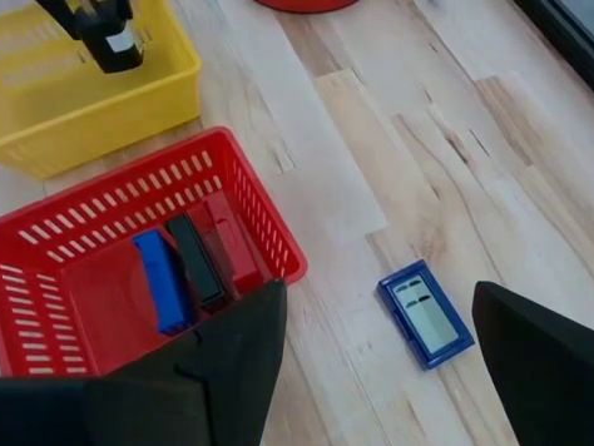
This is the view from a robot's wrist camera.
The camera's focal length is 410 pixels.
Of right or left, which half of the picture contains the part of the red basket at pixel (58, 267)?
left
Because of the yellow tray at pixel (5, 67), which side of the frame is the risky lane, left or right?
left
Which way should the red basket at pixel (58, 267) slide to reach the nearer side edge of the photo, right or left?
left
